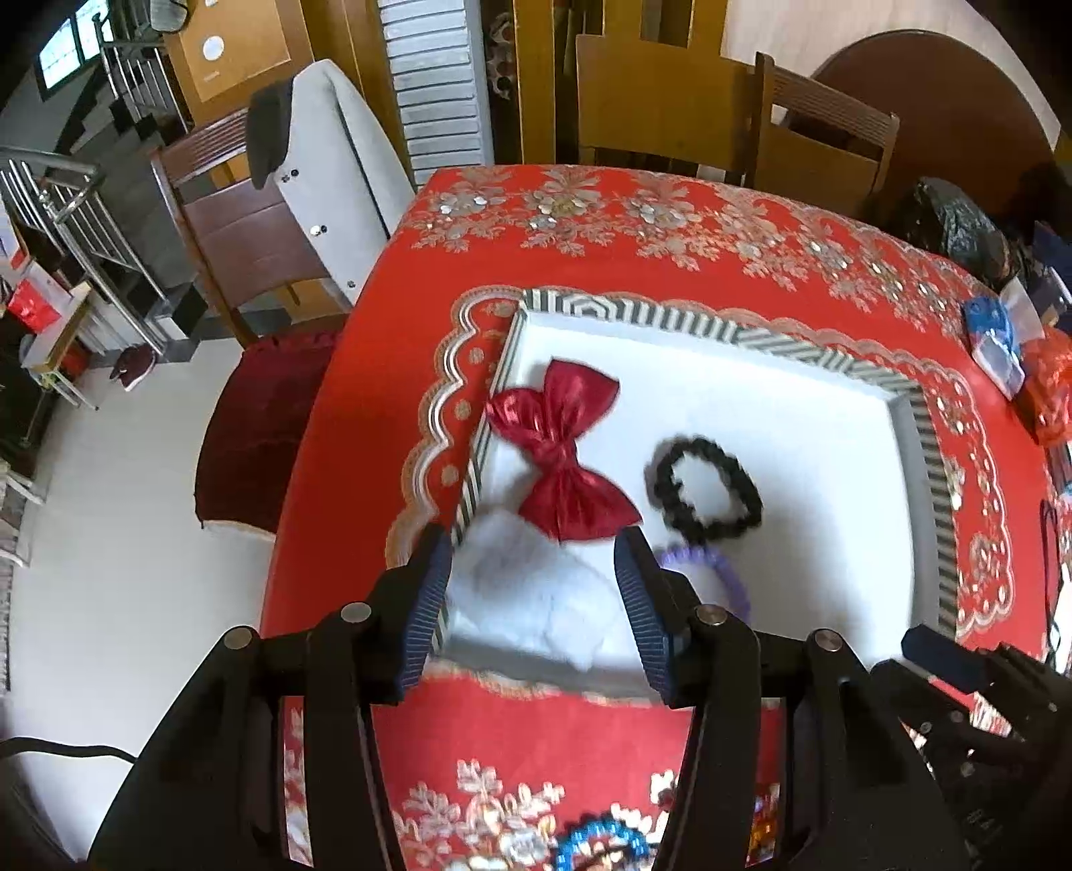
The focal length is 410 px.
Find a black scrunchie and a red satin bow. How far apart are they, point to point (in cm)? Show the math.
Black scrunchie: pixel (679, 512), depth: about 21.5 cm
Red satin bow: pixel (571, 503), depth: about 20.7 cm
Offset across the image: about 6.2 cm
Depth offset = 21.5 - 20.7 = 0.8 cm
Total distance = sqrt(offset across the image^2 + depth offset^2) = sqrt(6.2^2 + 0.8^2) = 6.3 cm
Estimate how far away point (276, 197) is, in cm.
53.0
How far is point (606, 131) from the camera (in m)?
0.674
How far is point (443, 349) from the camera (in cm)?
28.4
